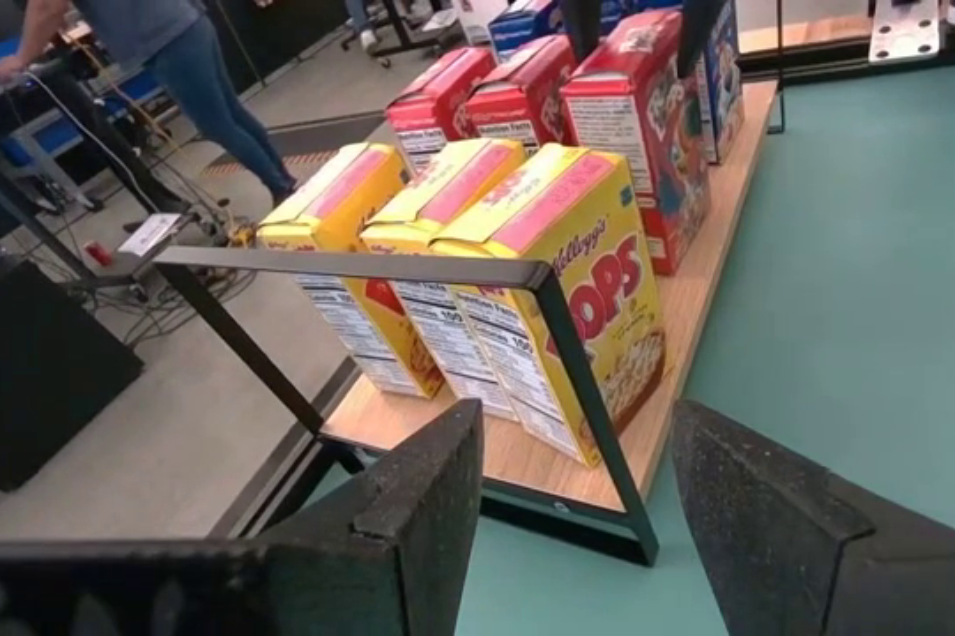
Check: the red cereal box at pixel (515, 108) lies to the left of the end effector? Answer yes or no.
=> Yes.
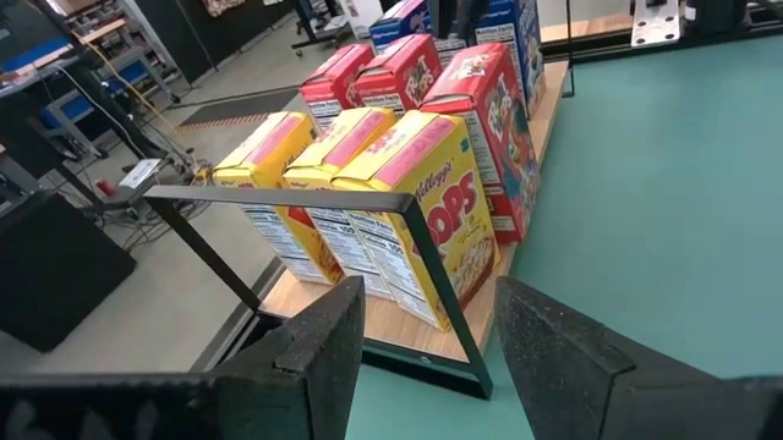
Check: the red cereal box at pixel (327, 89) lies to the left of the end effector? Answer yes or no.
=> Yes.
